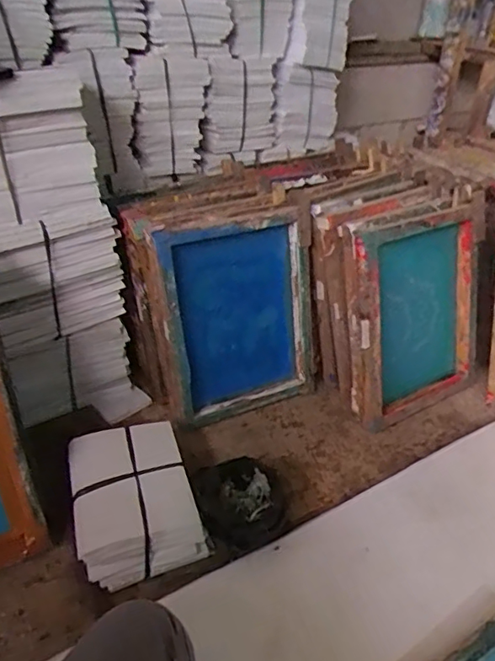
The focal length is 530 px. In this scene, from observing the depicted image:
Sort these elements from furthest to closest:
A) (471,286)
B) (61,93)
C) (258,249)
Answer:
(471,286)
(258,249)
(61,93)

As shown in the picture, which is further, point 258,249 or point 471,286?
point 471,286

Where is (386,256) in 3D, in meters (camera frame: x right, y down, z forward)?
(0.291, -0.154, 1.108)

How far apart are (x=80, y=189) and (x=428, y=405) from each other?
0.895 meters

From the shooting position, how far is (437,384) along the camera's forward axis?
1.281 metres

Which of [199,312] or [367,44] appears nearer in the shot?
[199,312]

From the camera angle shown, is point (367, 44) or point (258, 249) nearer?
point (258, 249)

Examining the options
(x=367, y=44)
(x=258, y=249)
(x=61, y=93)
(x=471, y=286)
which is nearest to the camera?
(x=61, y=93)

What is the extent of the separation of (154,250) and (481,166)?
910mm

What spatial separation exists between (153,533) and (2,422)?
301 mm

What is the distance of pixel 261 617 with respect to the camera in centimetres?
88.1

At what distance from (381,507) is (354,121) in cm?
130.2

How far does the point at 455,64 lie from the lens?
5.456 feet

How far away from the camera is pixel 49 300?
3.370 feet

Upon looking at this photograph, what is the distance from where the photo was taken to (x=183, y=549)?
889 millimetres

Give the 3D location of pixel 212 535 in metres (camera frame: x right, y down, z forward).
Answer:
(-0.059, 0.346, 0.896)

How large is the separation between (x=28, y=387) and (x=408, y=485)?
30.82 inches

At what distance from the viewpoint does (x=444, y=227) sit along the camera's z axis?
3.721 feet

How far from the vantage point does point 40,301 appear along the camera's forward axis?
1018mm

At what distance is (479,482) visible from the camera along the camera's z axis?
1003mm

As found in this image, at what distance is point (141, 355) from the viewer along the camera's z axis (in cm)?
119.0

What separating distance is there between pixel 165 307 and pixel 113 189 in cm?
31.2

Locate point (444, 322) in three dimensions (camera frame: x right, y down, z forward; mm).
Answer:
(468, -19, 1258)
